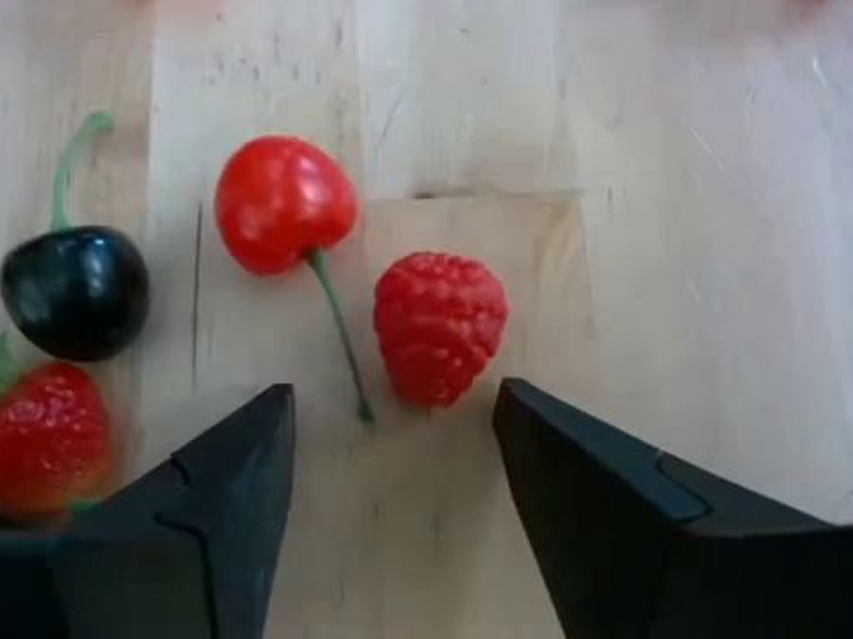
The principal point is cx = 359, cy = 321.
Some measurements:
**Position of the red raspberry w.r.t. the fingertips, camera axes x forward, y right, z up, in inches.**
(-0.6, 0.1, 0.7)

